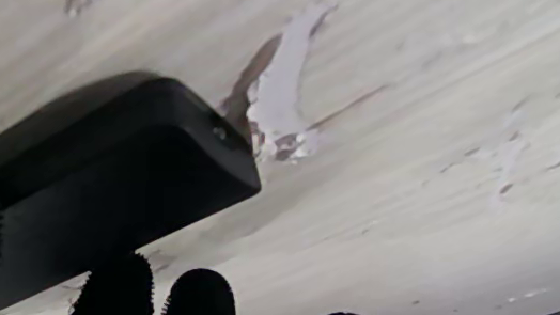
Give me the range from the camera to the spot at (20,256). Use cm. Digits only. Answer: 10.8
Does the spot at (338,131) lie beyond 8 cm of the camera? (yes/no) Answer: yes
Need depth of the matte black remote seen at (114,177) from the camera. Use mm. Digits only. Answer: 96
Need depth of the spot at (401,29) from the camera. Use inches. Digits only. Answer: 4.2
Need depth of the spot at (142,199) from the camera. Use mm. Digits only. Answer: 104
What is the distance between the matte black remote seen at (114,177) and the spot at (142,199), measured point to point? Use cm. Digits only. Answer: 1.0
